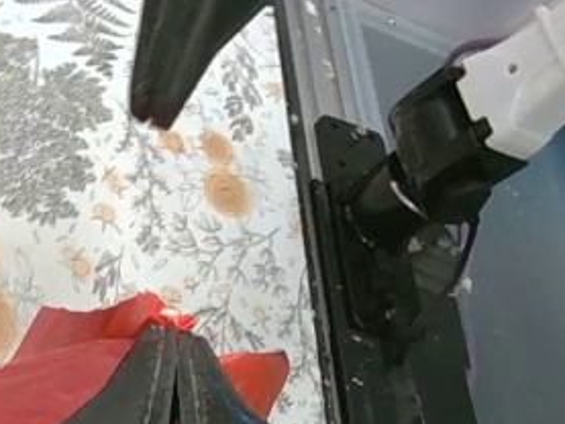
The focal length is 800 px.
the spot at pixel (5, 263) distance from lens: 17.9in
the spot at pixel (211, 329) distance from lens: 20.3in
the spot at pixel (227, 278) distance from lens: 21.5in
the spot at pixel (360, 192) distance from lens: 24.8in
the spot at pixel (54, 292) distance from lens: 18.2in
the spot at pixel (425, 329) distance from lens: 24.5in
